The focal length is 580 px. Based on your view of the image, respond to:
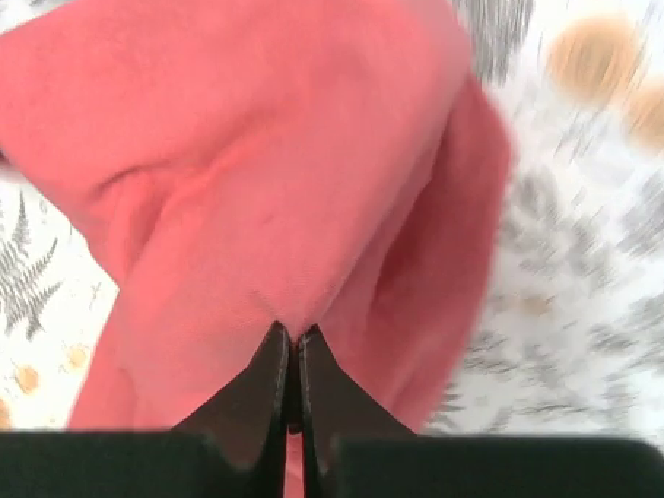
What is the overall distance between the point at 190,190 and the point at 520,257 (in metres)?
0.17

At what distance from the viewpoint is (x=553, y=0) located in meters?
0.28

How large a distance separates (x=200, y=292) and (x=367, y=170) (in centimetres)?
6.0

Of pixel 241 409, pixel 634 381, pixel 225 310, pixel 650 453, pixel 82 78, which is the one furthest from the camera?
pixel 634 381

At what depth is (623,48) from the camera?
0.901 feet

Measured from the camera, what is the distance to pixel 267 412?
0.09m

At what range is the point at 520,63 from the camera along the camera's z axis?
28.7 cm

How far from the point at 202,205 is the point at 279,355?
0.09 metres

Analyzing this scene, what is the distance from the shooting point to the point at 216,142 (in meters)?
0.20

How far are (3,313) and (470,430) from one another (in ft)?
1.00

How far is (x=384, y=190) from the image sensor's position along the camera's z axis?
0.548ft

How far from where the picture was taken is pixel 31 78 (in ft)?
0.68

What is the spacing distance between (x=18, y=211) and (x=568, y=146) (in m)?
0.34

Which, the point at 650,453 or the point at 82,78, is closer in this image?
the point at 650,453

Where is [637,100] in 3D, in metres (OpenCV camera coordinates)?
(0.141, -0.069, 0.272)

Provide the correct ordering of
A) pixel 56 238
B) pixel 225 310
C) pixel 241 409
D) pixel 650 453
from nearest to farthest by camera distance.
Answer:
pixel 650 453 → pixel 241 409 → pixel 225 310 → pixel 56 238

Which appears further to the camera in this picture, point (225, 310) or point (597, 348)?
point (597, 348)

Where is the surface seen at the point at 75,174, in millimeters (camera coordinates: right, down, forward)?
(-95, -28, 208)

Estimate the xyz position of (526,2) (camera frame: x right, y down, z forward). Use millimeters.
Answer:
(95, -121, 287)

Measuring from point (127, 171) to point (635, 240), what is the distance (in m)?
0.23

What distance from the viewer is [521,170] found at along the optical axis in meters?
0.28

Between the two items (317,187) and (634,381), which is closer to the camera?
(317,187)

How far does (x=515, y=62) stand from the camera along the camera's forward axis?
0.29 meters
